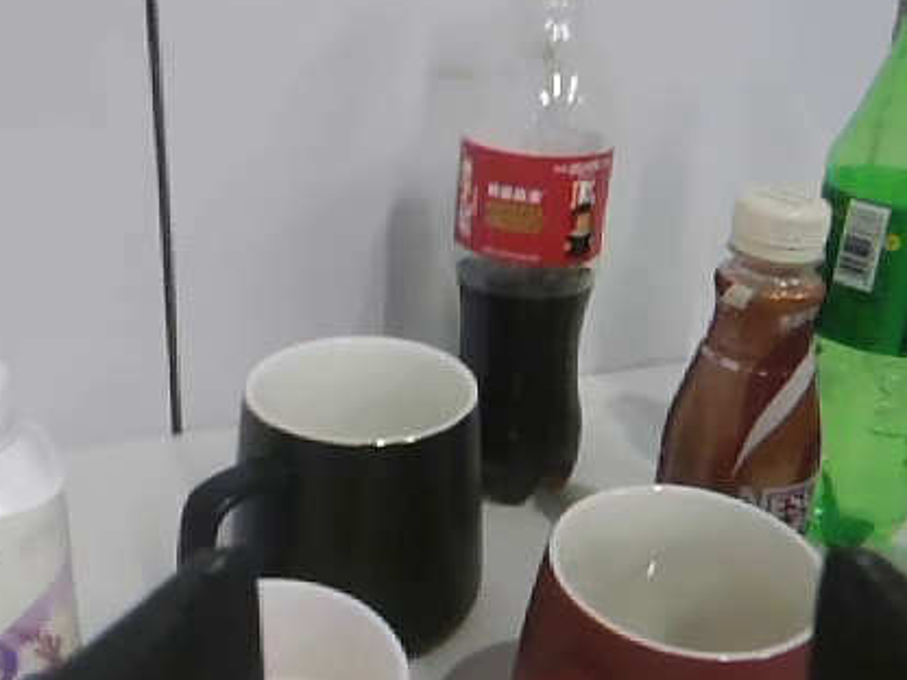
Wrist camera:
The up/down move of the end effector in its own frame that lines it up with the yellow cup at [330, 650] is 96 millimetres down.
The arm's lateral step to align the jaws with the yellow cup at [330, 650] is 47 millimetres left.
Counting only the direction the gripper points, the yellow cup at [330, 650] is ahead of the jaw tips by 119 millimetres.
